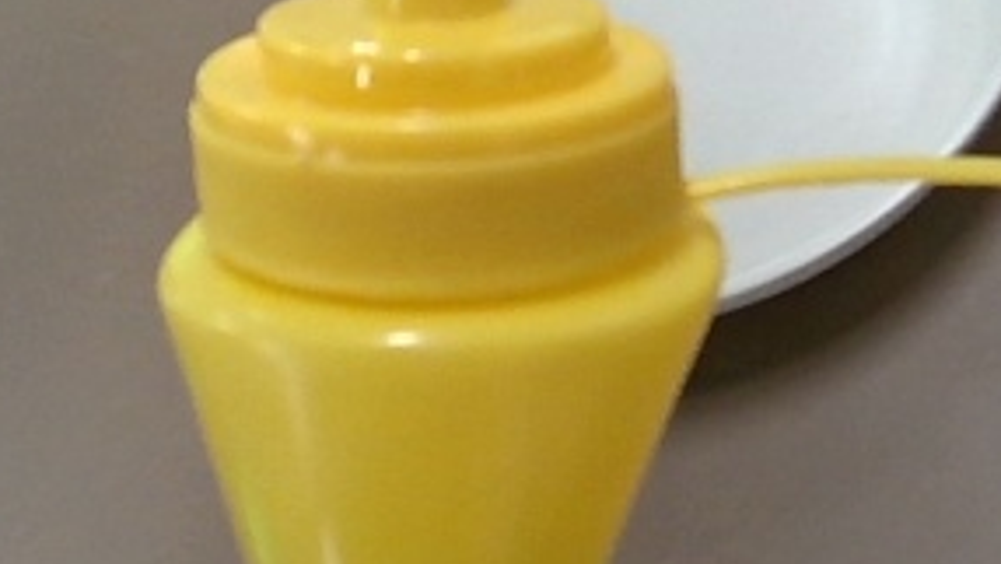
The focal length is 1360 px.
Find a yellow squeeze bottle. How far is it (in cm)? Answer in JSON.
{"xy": [442, 282], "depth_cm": 9.1}
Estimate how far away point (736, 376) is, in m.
0.31
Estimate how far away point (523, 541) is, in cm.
9.7
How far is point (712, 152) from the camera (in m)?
0.34
